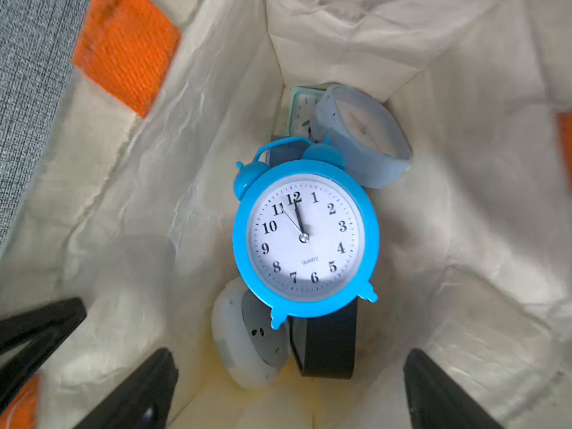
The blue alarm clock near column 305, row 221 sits 8.4 cm from the gripper's fingertips.
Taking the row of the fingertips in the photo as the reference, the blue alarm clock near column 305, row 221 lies above it.
